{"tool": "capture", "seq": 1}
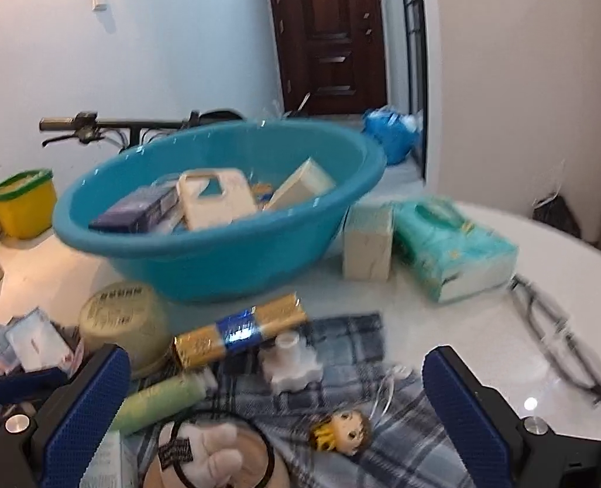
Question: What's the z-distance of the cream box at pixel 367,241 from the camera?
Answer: 30.6 cm

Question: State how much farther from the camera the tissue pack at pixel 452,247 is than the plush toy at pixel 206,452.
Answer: 12.9 cm

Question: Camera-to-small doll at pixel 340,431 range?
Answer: 17.8 cm

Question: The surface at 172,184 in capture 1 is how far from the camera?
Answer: 37.3 cm

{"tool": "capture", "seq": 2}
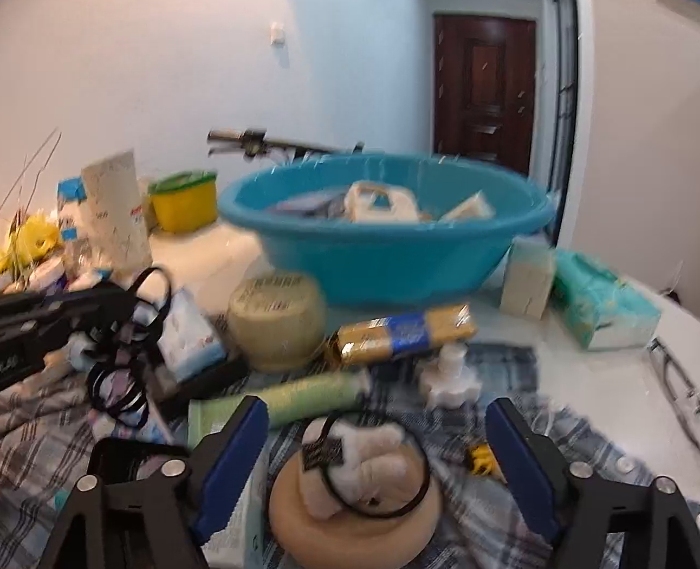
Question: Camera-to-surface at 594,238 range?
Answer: 115.9 cm

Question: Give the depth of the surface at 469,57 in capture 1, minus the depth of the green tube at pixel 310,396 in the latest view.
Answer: 97.3 cm

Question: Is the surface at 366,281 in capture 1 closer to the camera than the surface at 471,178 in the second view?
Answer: yes

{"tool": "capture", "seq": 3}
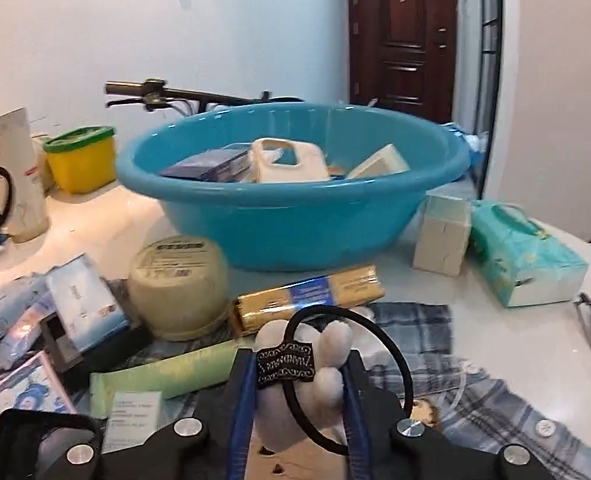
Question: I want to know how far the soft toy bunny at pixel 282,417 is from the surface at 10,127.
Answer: 44.0 cm

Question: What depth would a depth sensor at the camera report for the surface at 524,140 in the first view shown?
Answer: 127.8 cm

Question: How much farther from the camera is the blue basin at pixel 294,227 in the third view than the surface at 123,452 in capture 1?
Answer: 8.2 cm

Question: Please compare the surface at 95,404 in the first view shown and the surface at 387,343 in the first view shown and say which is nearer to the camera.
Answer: the surface at 95,404 in the first view shown

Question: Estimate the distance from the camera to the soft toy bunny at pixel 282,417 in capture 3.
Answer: 10.2 cm

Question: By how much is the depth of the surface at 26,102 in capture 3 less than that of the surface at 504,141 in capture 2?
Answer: 267.0 cm

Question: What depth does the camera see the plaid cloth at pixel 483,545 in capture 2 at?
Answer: 10.7 cm

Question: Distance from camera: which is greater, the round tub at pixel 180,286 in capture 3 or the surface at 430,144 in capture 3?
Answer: the surface at 430,144 in capture 3

